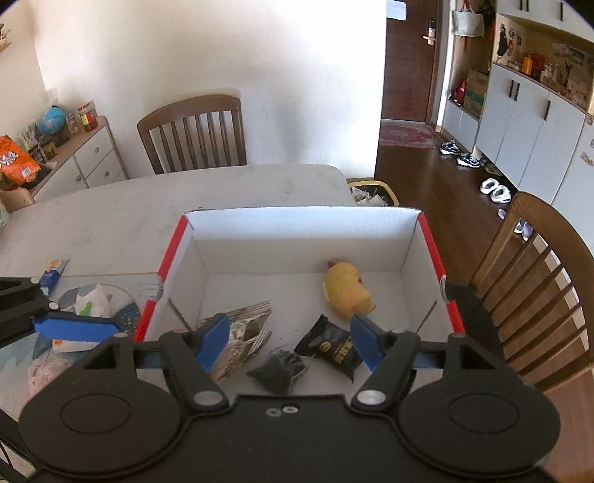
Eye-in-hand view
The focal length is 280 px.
- camera-to-point x=339, y=18 distance: 75.5 cm
- point x=263, y=119 observed depth: 109.6 cm
- far object point x=146, y=222 vs point x=271, y=55: point x=271, y=55
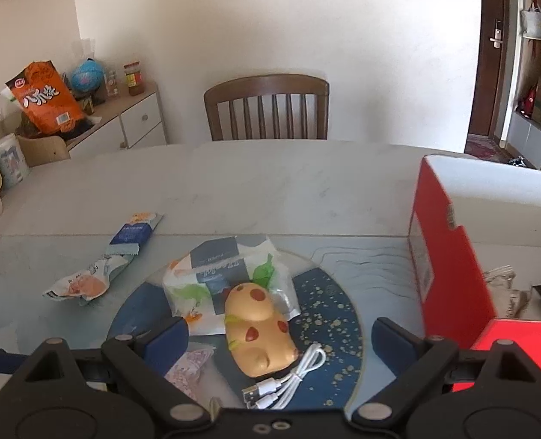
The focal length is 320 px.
- camera-to-point x=508, y=330 distance: 13.3 cm
- point x=58, y=104 observed depth: 67.7 cm
- far object point x=164, y=270 vs point x=382, y=137: point x=382, y=137
